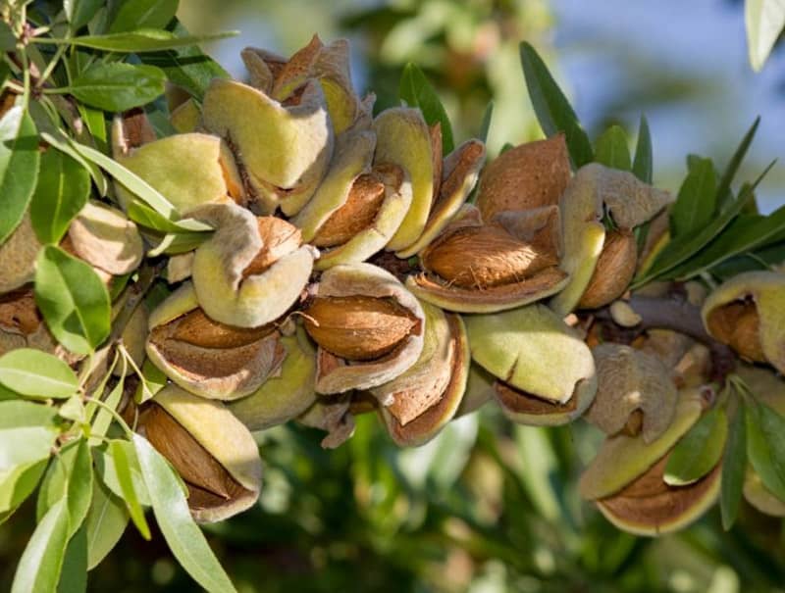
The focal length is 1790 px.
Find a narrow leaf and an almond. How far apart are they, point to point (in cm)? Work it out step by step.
Narrow leaf: pixel (141, 40), depth ≈ 40.7 cm
Almond: pixel (485, 258), depth ≈ 43.9 cm
Difference in the image plane ≈ 9.3 cm
Depth difference = 43.9 - 40.7 = 3.2 cm
Total distance = √(difference in the image plane² + depth difference²) = √(9.3² + 3.2²) = 9.8 cm
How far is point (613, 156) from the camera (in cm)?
49.6
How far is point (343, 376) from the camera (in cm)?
42.4
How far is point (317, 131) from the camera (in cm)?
42.0
